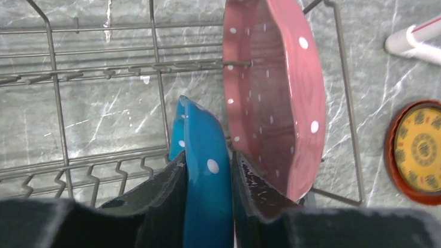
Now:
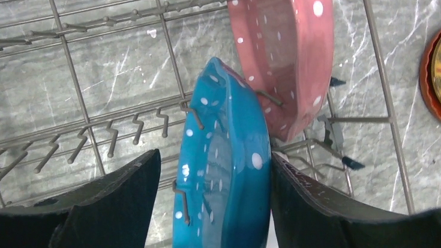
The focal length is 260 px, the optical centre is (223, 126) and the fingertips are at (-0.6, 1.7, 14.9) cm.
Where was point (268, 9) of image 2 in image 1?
[261, 79]
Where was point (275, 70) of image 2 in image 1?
[260, 133]
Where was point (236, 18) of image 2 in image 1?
[229, 81]
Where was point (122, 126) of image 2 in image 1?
[102, 171]
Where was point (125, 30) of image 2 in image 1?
[119, 75]
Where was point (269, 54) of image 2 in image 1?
[257, 118]
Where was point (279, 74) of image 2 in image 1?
[263, 137]
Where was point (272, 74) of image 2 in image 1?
[256, 137]
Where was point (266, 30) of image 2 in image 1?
[256, 96]
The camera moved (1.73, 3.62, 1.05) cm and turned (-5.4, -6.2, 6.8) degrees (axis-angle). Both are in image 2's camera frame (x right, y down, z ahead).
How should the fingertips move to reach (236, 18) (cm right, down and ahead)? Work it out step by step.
Match in image 1: (229, 81)
Lens distortion: small
With the camera's turn undone = (229, 81) rotated by (5.4, 6.2, -6.8) degrees = (251, 53)
Disparity in y = 53 - 18 = 35 px
Pixels from centre = 53 - 126 = -73 px
Depth = (focal length · move down - pixels from centre · move ahead) / disparity = (260 · 3.62 - (-73) · 1.05) / 35 = (941.2 - (-76.65)) / 35 = 1017.85 / 35 = 29.1 cm
Right of the camera = (x - centre x) · depth / focal length = (236 - 223) · 29.1 / 260 = 1.5 cm
Down from the camera = (y - centre y) · depth / focal length = (18 - 126) · 29.1 / 260 = -12.1 cm
Offset = (right, down, depth) - fingertips = (1.5, -12.1, 29.1) - (-0.6, 1.7, 14.9) = (2.1, -13.8, 14.2) cm
Between the fingers? no
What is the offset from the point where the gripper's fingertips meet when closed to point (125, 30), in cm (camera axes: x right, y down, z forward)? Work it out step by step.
Match in image 1: (119, 75)
Lens distortion: small
With the camera's turn undone = (119, 75) rotated by (5.4, 6.2, -6.8) degrees = (142, 62)
Disparity in y = 62 - 30 = 32 px
Pixels from centre = 62 - 126 = -64 px
Depth = (focal length · move down - pixels from centre · move ahead) / disparity = (260 · 3.62 - (-64) · 1.05) / 32 = (941.2 - (-67.2)) / 32 = 1008.4 / 32 = 31.5 cm
Right of the camera ≈ -12.1 cm
Down from the camera ≈ -11.8 cm
Offset = (right, down, depth) - fingertips = (-12.1, -11.8, 31.5) - (-0.6, 1.7, 14.9) = (-11.5, -13.5, 16.6) cm
Between the fingers? no
